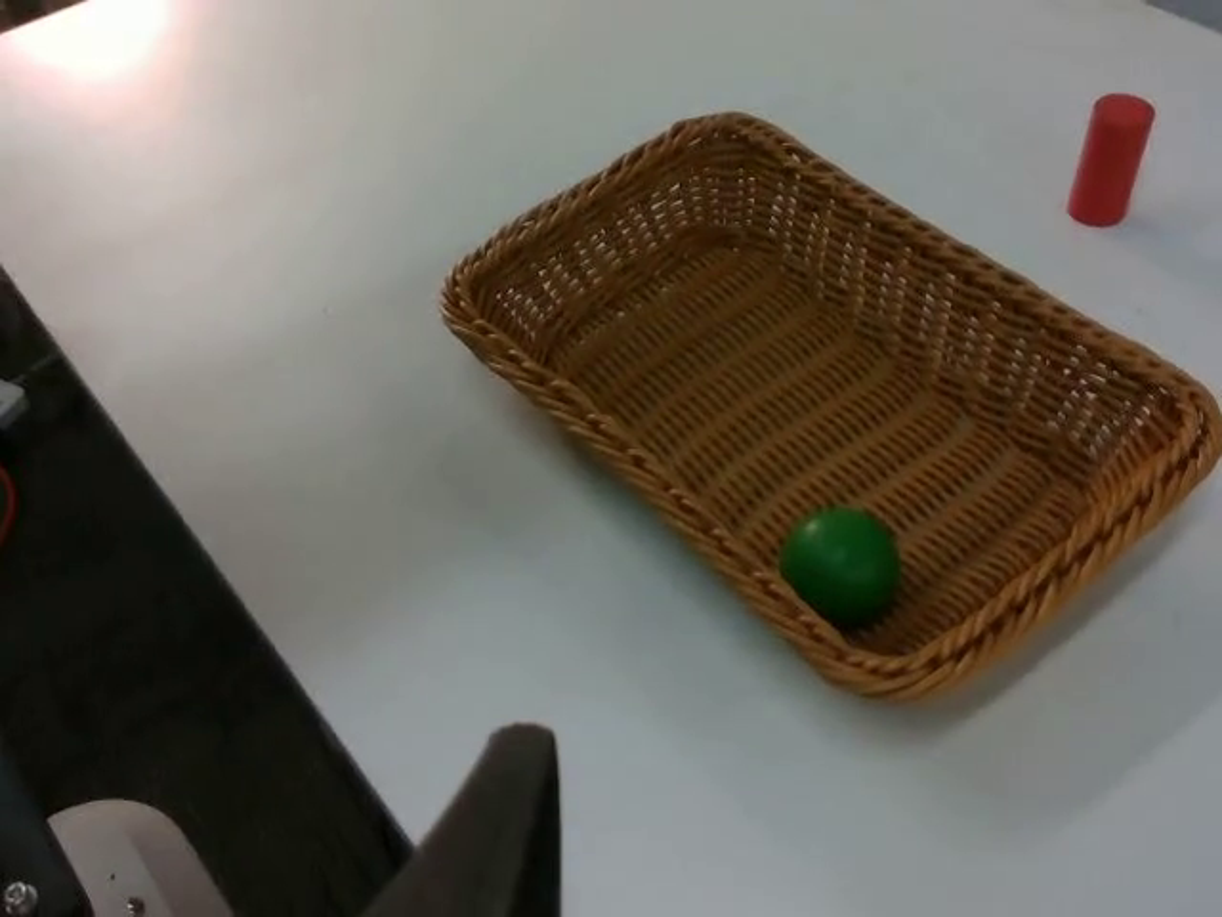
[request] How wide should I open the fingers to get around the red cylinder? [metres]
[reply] 0.029 m.
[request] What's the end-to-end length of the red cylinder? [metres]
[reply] 0.066 m.
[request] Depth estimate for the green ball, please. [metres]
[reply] 0.442 m.
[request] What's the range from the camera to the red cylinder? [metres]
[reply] 0.573 m.
